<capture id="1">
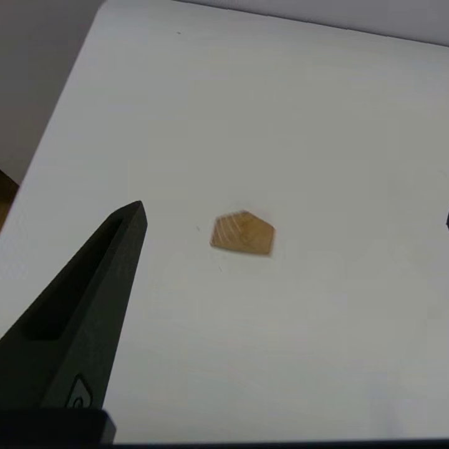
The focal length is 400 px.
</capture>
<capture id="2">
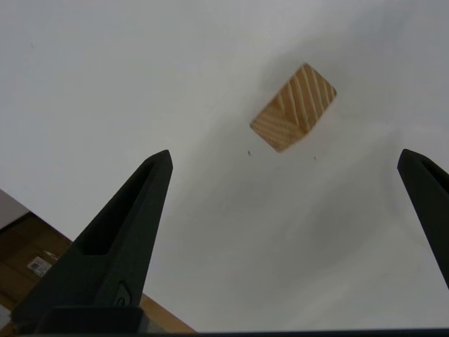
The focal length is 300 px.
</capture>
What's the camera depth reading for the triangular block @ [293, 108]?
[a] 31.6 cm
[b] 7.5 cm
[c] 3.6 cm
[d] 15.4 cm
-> [d]
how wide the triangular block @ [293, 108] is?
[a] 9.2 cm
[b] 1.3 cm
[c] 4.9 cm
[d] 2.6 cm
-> [d]
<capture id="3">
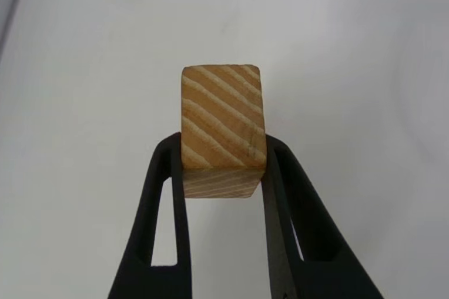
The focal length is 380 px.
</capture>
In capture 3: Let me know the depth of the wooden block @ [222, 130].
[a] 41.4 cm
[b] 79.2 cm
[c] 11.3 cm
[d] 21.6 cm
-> [c]
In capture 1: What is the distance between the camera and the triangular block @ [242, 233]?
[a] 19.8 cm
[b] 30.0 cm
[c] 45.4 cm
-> [b]
